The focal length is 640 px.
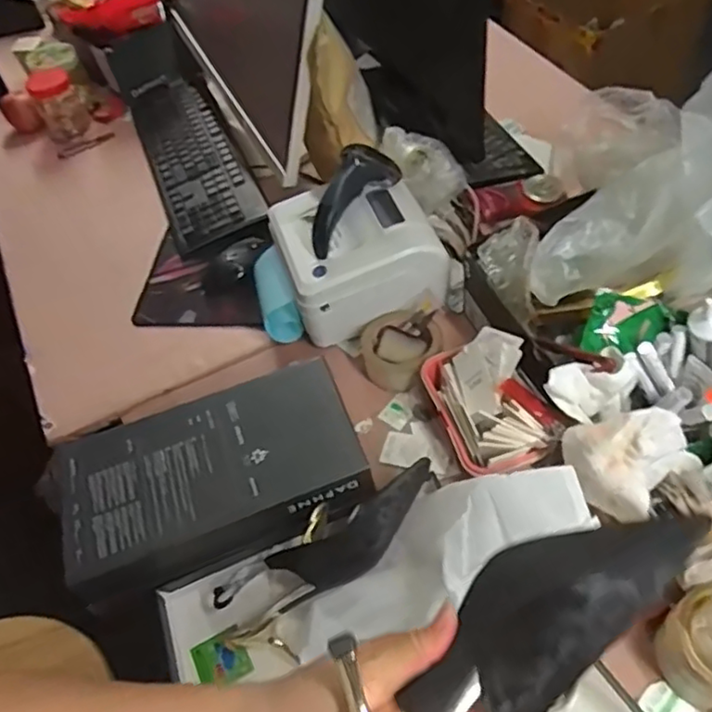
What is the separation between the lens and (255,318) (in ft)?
2.857

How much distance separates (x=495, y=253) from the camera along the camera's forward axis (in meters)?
0.702

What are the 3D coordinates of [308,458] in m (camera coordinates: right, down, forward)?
(-0.047, 0.102, 0.641)

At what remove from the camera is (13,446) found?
1568 millimetres

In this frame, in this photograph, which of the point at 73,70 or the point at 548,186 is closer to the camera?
the point at 548,186

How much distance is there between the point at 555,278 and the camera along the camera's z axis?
2.203 feet

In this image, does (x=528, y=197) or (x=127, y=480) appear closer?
(x=127, y=480)

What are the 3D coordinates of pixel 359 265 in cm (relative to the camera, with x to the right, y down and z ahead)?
(0.5, -10.6, 74.7)

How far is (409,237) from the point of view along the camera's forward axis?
74.9 cm

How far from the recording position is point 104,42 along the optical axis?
1.102 metres

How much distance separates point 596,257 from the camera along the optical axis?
63.1 cm

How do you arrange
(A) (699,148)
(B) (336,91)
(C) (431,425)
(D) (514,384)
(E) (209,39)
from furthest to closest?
(E) (209,39), (B) (336,91), (C) (431,425), (D) (514,384), (A) (699,148)

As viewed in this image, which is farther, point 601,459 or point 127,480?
point 127,480

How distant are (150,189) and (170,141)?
3.54 inches

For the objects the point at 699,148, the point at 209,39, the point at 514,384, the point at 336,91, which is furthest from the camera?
the point at 209,39

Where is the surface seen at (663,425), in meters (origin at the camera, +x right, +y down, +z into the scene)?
(0.276, 0.063, 0.552)

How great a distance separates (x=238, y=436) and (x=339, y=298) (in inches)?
8.10

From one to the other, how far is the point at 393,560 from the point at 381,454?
13.2cm

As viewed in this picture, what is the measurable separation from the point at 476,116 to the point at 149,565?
710mm

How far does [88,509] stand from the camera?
64.5 cm

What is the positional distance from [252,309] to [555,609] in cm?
64.2

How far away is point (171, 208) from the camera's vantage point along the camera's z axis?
101.3cm

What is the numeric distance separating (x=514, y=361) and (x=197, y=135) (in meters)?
0.715
